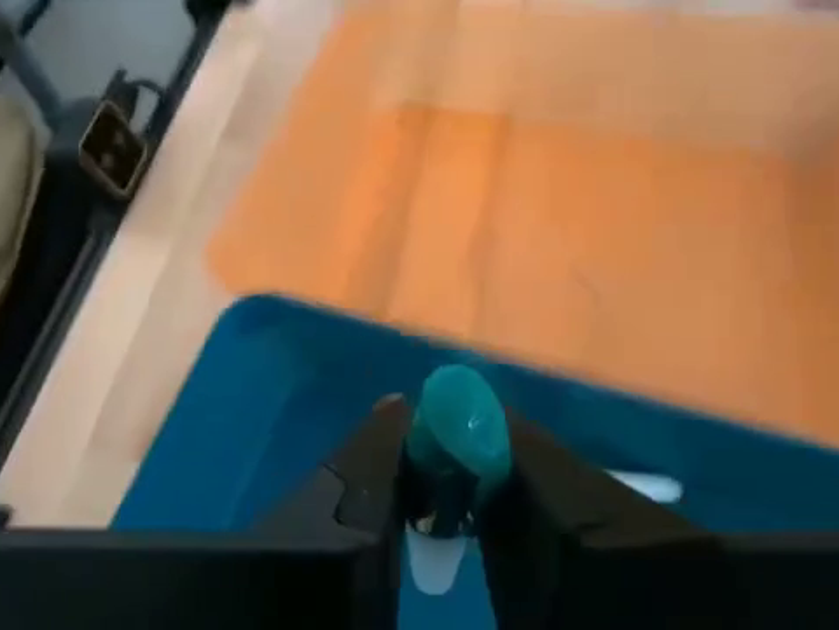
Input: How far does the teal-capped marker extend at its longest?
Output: 1.0 inches
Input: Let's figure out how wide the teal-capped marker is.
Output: 0.6 inches
